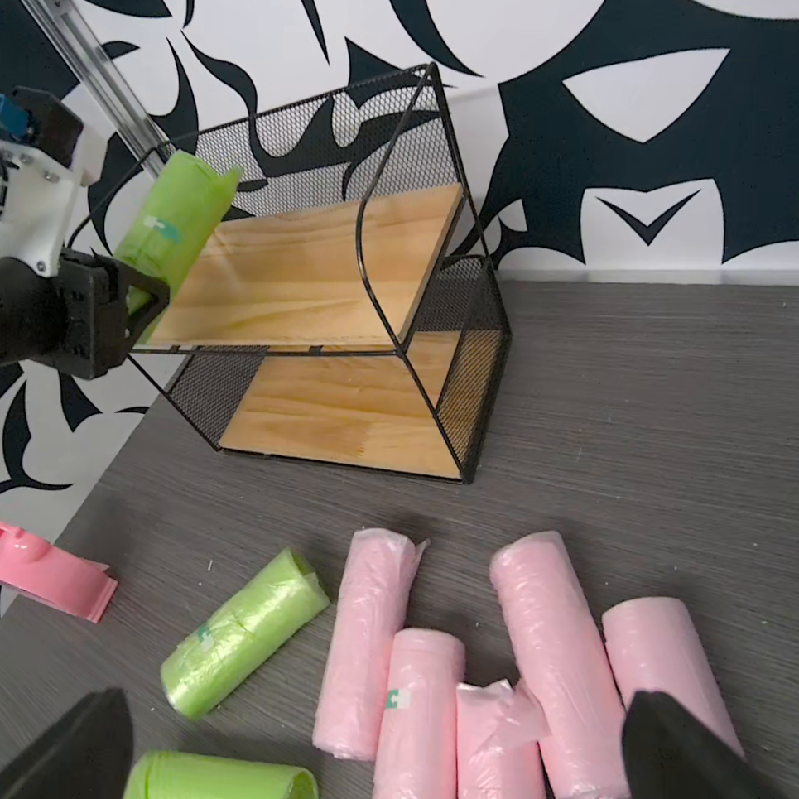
Which side edge of the image is the outermost green roll seen at <280, 598> not nearer to than the labelled pink roll seen at <556, 639>, left or right?
Right.

Once the image is turned upside down by a half-turn rotation, is the outermost green roll seen at <280, 598> on the right or left of the labelled pink roll seen at <556, 639>?
Right.

